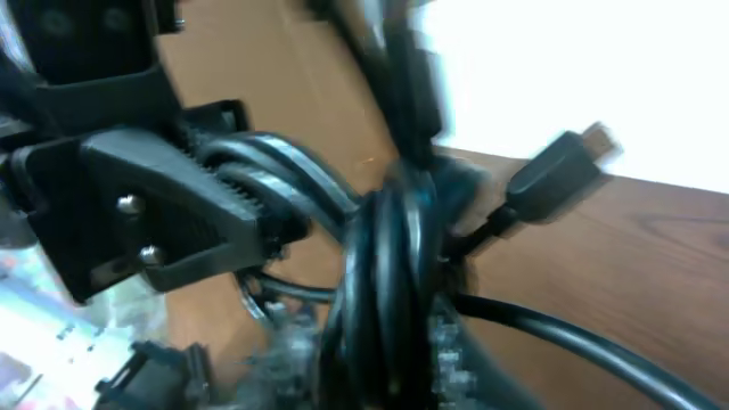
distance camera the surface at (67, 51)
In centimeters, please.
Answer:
About 12.7 cm
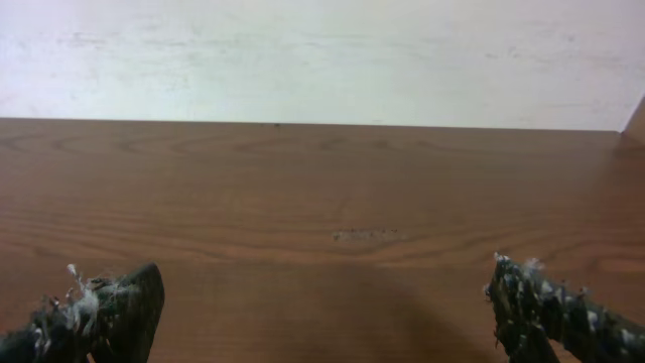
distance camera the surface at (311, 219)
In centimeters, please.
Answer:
About 38.8 cm
